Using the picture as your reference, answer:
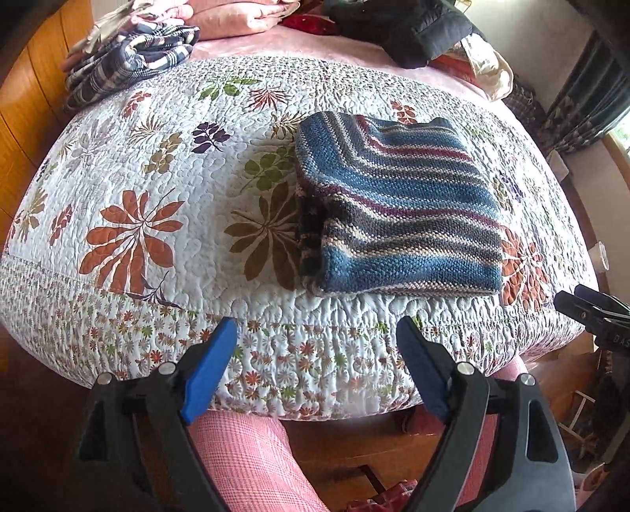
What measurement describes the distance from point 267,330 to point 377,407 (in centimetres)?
14.4

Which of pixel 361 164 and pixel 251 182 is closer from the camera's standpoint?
pixel 361 164

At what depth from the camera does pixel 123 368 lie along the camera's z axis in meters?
0.175

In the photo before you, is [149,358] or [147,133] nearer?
[149,358]

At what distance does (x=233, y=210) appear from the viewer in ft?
0.898

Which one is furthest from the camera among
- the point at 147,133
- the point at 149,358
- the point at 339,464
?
the point at 339,464

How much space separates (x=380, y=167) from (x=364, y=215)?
8.5 cm

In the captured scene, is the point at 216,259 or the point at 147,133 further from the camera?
the point at 147,133

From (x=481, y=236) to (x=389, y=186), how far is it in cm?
12.6

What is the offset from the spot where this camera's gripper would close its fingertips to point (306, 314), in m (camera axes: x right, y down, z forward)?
(-0.008, 0.021, 0.108)

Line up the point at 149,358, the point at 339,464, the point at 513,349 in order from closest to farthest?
the point at 149,358
the point at 513,349
the point at 339,464

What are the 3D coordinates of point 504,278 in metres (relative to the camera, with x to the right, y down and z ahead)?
(0.285, 0.028, 0.281)

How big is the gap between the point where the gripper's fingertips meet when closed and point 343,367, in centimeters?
11.4

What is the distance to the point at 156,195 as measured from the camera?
26.9cm

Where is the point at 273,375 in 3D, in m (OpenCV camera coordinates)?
(-0.039, 0.108, 0.205)

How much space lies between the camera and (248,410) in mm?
197

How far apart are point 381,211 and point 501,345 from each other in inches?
9.67

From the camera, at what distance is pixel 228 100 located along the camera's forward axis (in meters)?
0.369

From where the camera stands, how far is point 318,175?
0.210 meters

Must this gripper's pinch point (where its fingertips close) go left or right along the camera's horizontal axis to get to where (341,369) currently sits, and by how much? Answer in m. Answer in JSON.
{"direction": "right", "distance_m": 0.025}

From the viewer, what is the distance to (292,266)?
10.11 inches

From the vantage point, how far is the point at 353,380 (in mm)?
214

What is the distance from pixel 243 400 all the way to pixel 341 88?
560 millimetres

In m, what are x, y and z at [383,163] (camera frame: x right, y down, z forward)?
(0.080, -0.113, 0.261)

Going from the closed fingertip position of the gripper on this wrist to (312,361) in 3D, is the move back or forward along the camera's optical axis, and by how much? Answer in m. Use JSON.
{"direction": "forward", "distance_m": 0.085}

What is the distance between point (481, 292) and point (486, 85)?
0.849 m

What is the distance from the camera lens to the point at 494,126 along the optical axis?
48.0 cm
